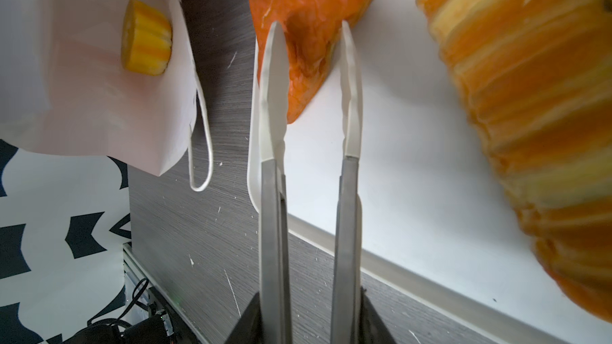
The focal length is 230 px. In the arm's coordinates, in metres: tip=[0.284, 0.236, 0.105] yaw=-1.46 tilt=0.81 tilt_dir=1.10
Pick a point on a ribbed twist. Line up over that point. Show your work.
Ribbed twist: at (546, 126)
Spot straight below the gripper: (389, 243)
Offset right in the picture ≈ 0.072 m
Offset up in the picture ≈ 0.067 m
Picture right, in the arm's axes = (cos(yaw), sin(yaw)) = (cos(-1.46), sin(-1.46)) = (0.111, -0.994)
Picture up, in the arm's axes = (-sin(yaw), cos(yaw)) = (0.994, 0.111)
Move = offset right · picture right + offset up · picture up = 0.072 · (0.111, -0.994) + 0.067 · (0.994, 0.111) = (0.075, -0.064) m
New position = tip + move = (0.284, 0.236) + (0.075, -0.064) = (0.359, 0.172) m
Length of the move = √(0.075² + (-0.064)²) = 0.099 m
Lined up to begin with (within 0.02 m)? 0.099 ≥ 0.02, so no
